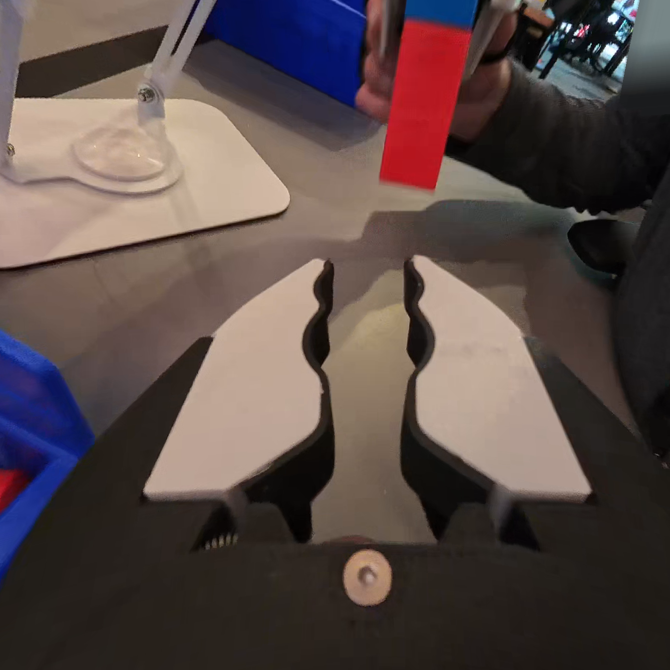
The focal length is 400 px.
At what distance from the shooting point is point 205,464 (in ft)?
0.231

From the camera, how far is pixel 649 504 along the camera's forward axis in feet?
0.195

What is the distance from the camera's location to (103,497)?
67 mm

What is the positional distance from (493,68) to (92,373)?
329 mm

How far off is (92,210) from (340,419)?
21.7cm

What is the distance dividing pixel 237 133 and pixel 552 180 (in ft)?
1.076

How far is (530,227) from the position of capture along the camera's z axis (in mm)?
466

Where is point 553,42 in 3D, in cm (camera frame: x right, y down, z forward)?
(228.8, -307.8, 372.7)

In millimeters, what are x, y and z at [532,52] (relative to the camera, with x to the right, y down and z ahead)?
(1056, -1516, 1919)

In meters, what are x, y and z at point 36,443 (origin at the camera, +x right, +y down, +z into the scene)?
(-0.102, 0.036, 0.155)

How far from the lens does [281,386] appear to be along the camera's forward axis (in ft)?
0.271

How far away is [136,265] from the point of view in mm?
271

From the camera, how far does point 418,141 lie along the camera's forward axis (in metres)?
0.195

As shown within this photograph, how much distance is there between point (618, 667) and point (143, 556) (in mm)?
58

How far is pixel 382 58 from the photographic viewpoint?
0.226 metres

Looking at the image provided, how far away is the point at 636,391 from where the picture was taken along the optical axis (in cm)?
33.1

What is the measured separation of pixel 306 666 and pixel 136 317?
239mm

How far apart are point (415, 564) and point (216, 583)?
0.024m
